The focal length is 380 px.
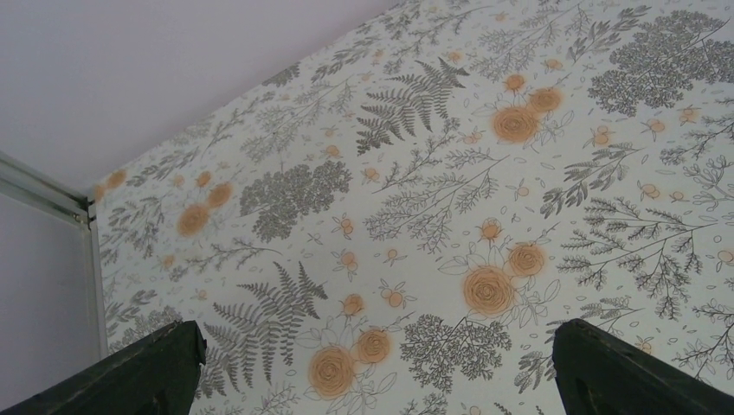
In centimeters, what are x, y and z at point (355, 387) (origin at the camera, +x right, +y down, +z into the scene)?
(-1.1, 14.6, 30.0)

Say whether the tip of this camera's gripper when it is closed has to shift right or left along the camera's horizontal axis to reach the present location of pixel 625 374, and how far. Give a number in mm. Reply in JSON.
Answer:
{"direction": "right", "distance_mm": 45}

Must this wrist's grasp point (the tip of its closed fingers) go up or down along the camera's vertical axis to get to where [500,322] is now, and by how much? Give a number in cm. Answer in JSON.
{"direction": "down", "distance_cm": 5.7}

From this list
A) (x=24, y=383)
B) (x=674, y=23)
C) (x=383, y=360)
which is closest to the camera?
(x=383, y=360)

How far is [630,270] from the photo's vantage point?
0.287 metres

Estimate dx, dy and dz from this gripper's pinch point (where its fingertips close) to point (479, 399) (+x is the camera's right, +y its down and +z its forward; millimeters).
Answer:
(80, 108, 179)

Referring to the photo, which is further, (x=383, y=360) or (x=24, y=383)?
(x=24, y=383)

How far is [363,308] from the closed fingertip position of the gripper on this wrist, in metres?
0.240

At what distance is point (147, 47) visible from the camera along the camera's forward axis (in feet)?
1.391

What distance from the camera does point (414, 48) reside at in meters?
0.462

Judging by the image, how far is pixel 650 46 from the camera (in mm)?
376

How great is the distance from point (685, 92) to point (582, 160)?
4.59 inches

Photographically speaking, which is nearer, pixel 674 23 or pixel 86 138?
pixel 674 23

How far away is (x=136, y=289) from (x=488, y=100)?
430 millimetres

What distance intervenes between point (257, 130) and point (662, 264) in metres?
0.431

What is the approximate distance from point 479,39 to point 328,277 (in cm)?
32.6

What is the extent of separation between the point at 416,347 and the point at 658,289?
187mm

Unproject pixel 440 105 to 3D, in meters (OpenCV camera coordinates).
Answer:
(0.079, -0.111, 0.411)

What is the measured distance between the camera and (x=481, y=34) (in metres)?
0.444

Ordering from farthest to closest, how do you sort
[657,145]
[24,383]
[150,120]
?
[150,120] → [24,383] → [657,145]

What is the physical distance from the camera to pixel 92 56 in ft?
1.331

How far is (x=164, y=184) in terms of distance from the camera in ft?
1.531

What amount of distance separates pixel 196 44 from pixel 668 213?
512mm

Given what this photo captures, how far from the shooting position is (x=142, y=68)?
43.9cm

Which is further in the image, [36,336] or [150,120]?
[150,120]

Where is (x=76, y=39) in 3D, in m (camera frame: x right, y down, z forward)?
(-0.305, -0.175, 0.388)

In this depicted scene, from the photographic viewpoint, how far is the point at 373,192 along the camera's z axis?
0.381 meters
